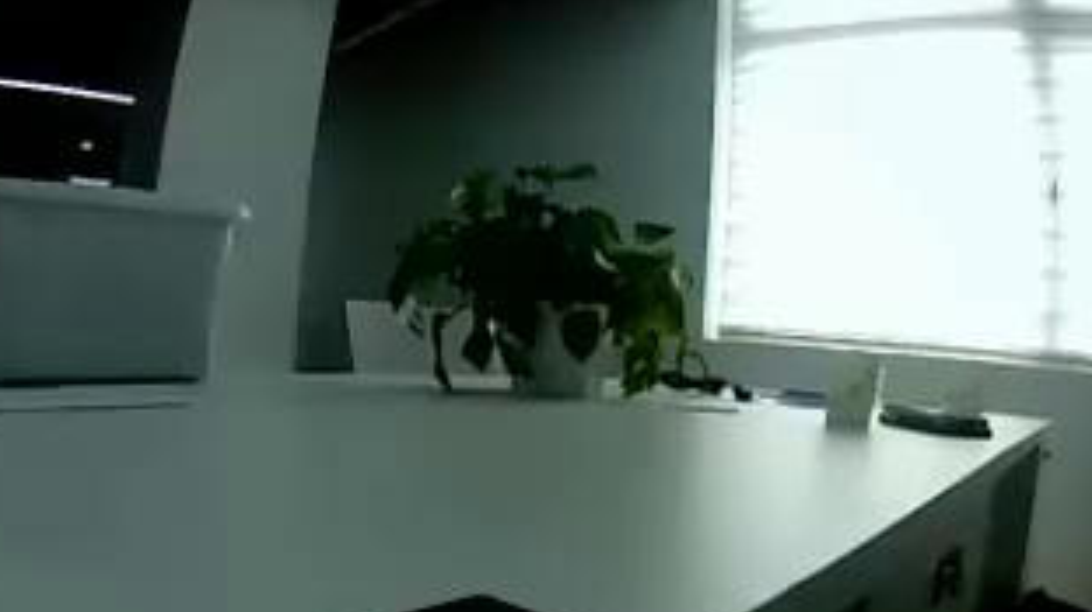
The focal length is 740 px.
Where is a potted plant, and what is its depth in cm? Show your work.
Location: (544, 274)
Edges: (393, 279), (687, 279)
Apparent size = 687 − 393 = 294 px
Actual size ≈ 41.1 cm
Depth = focal length × actual size / apparent size = 740 × 41.1 / 294 = 103.4 cm
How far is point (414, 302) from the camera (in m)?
1.046
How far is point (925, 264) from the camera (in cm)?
225.2
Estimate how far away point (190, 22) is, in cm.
275.3
